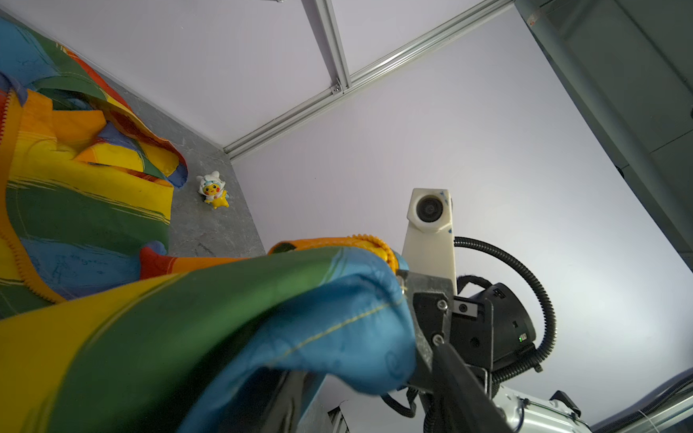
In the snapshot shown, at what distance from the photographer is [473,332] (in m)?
0.185

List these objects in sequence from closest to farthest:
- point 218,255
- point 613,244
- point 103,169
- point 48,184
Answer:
point 48,184 → point 103,169 → point 218,255 → point 613,244

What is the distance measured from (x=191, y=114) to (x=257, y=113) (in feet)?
0.527

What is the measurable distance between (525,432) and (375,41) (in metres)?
0.782

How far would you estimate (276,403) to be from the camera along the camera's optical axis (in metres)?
0.067

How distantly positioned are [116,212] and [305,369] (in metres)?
0.340

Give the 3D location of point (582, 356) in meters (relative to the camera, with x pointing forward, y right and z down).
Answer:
(0.609, 0.562, 0.312)

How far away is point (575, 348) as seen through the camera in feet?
2.014

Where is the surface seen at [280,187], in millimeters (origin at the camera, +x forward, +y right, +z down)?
(787, -188, -80)

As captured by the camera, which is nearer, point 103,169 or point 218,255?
point 103,169

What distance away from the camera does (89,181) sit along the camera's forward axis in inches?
11.49

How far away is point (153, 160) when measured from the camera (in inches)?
16.10

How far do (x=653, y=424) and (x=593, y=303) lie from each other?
0.236 metres

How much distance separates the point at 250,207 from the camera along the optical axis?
0.789m

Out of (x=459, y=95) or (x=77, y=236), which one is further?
(x=459, y=95)

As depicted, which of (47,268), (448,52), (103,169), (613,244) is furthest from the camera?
(448,52)

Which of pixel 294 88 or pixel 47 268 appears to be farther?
pixel 294 88

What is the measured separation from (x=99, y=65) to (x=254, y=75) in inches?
10.55

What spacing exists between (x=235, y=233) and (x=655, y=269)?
99.7cm

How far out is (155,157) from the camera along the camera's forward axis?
1.348 feet

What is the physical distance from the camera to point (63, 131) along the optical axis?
0.956 feet

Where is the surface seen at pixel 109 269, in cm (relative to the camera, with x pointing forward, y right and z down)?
(28.2, -23.3, 4.9)

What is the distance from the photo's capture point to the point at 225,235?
56.6 centimetres
